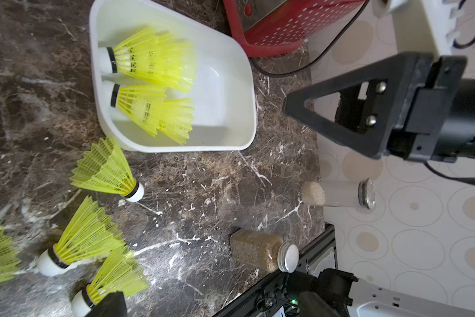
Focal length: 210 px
Does the shuttlecock @ (x=92, y=236) lie left or right of the jaws?
A) left
B) right
A
Relative to my gripper, is the spice jar @ (x=258, y=249) on the left or the right?
A) left
B) right
B
Tell me the along-axis distance from the gripper's tips to the shuttlecock @ (x=92, y=236).
A) 10.3 cm
B) 1.8 cm
C) 3.3 cm
D) 5.8 cm
A
Where along the depth axis is the spice jar @ (x=258, y=249), counting from the camera?
A) 14.8 cm
B) 34.8 cm
C) 53.4 cm
D) 22.7 cm
B
